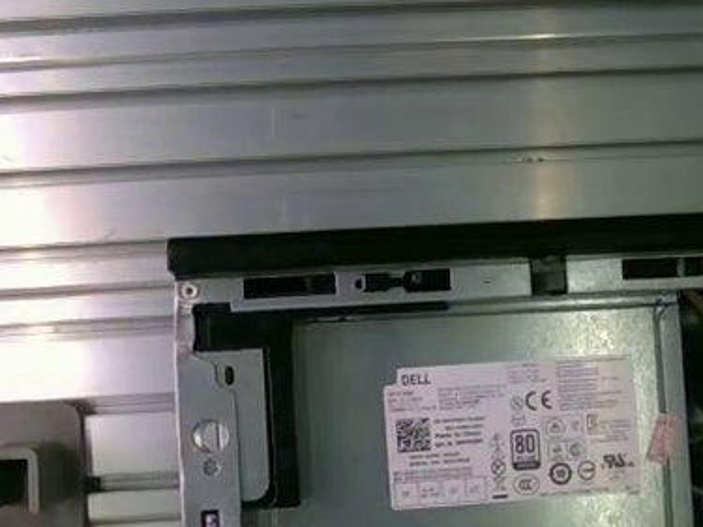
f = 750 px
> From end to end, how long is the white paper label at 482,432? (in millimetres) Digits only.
77
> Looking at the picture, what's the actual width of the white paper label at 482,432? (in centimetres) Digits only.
4.2
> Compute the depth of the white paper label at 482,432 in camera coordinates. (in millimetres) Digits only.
226
